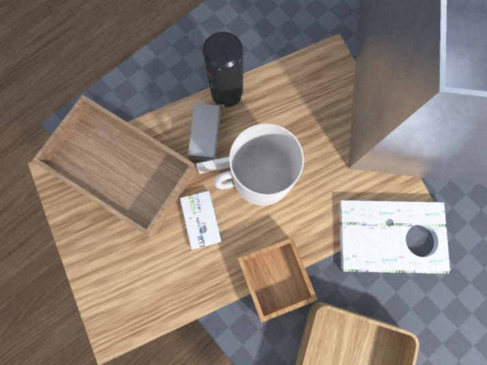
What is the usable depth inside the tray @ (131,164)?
26 mm.
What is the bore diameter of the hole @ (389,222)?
13 mm.
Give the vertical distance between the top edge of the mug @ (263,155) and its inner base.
100 mm.
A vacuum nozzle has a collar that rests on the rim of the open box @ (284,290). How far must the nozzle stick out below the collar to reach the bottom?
26 mm.
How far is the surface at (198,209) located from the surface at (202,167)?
65 mm.
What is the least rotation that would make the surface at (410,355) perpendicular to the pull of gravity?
90°.
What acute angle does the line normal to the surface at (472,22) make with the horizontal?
90°.
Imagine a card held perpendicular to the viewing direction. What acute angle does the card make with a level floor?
12°.
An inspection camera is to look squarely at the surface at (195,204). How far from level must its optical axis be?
90°.
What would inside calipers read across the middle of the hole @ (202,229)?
13 mm.
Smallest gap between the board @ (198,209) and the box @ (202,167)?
31 mm.
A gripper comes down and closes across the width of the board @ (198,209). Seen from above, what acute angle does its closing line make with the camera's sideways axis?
14°.
